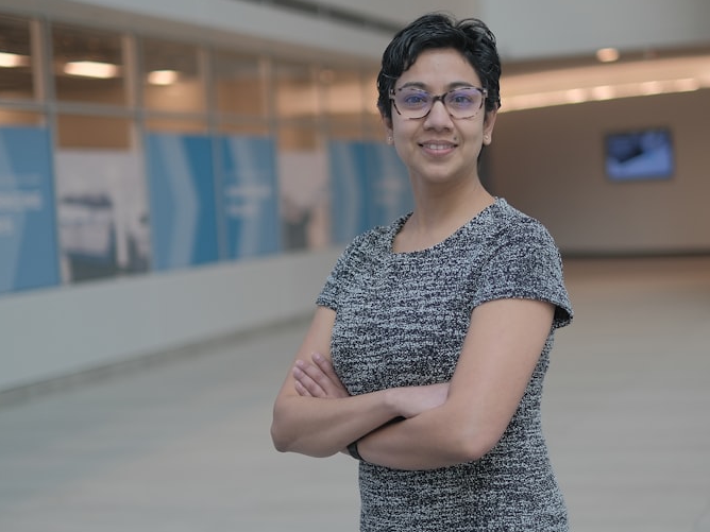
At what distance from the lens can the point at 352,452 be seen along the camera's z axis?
2248mm

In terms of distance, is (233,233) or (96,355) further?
(233,233)

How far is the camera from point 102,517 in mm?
6844

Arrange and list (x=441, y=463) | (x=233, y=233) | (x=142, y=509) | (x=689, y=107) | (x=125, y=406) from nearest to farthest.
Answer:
1. (x=441, y=463)
2. (x=142, y=509)
3. (x=125, y=406)
4. (x=233, y=233)
5. (x=689, y=107)

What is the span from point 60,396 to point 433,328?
1002 centimetres

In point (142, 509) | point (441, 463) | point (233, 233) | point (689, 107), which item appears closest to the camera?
point (441, 463)

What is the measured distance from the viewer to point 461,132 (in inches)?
86.8

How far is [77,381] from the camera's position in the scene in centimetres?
1219

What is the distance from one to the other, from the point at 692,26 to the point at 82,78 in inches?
388

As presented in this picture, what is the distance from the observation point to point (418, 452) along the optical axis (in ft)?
6.88

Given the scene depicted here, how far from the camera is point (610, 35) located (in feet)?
62.0

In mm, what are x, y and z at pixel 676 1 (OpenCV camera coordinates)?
(4949, -4077, 18385)

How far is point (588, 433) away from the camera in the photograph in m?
8.38

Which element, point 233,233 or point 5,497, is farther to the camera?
point 233,233

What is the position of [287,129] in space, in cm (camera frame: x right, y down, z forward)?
(-97, -198, 1744)

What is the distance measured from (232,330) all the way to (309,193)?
3348 mm

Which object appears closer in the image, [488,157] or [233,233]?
[233,233]

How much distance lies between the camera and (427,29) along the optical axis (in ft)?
7.21

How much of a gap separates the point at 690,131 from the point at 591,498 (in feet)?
70.0

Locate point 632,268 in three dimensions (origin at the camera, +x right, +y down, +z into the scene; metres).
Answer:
(5.68, 0.04, 24.43)

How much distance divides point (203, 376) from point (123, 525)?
5.87m

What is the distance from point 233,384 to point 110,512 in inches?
189

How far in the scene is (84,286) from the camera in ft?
41.2
